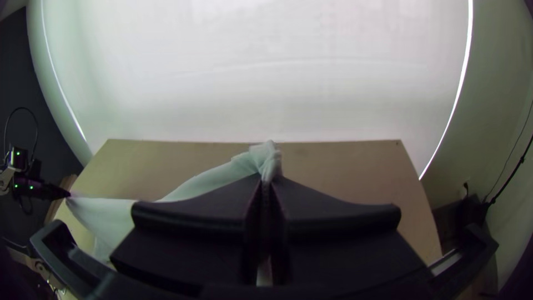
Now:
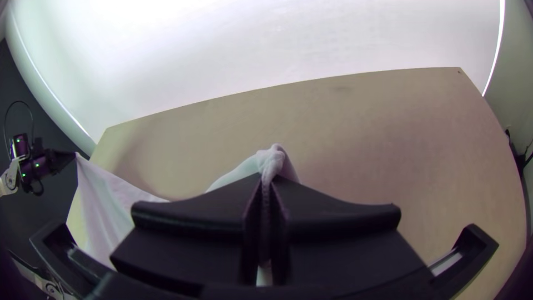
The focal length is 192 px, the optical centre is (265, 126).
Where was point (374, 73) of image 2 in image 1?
[327, 142]
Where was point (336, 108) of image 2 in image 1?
[295, 164]
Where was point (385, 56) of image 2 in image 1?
[338, 130]
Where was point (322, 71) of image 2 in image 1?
[292, 136]
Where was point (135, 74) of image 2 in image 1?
[152, 106]
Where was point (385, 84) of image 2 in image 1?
[331, 151]
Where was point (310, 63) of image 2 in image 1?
[284, 130]
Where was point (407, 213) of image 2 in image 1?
hidden
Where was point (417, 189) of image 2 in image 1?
hidden
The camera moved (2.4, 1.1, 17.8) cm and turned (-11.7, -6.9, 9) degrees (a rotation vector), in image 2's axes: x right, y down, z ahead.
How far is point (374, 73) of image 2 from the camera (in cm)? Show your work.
In image 1: (327, 142)
Lens distortion: too large to triangulate
Depth ≈ 31.0 cm
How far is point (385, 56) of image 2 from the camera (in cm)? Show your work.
In image 1: (338, 130)
Lens distortion: too large to triangulate
Depth ≈ 31.0 cm
